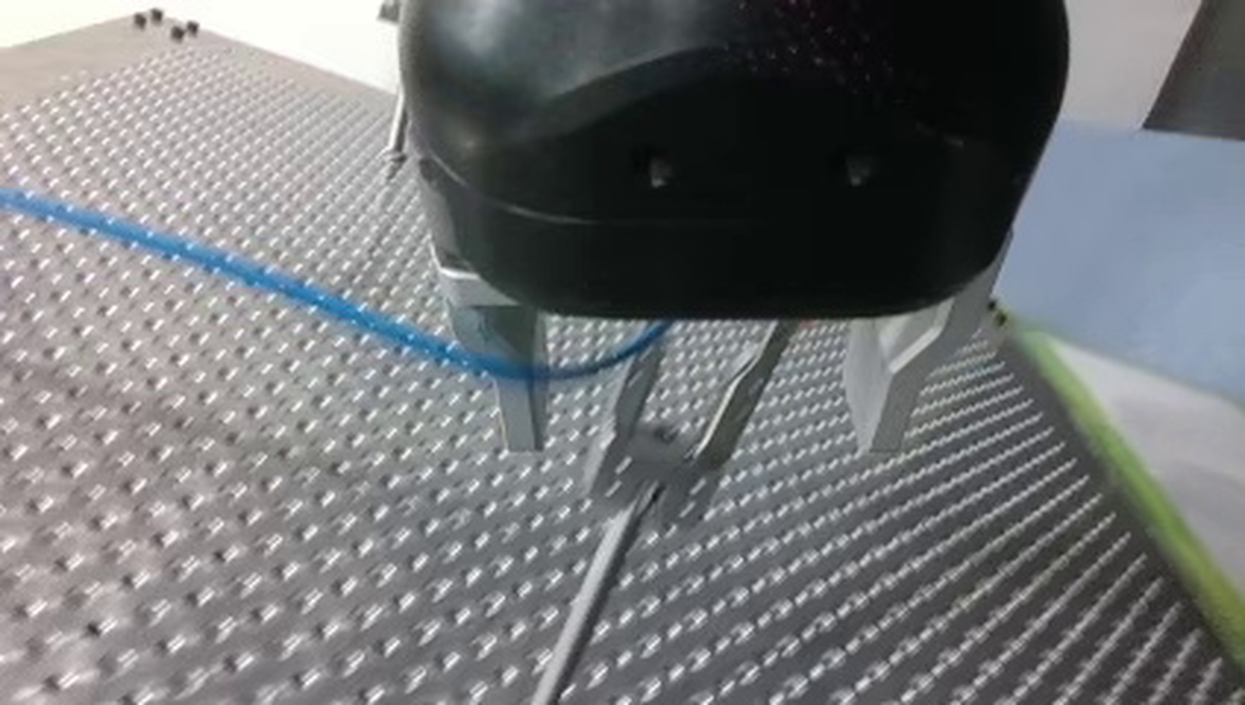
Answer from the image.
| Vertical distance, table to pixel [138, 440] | 0.0 cm |
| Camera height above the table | 23.5 cm |
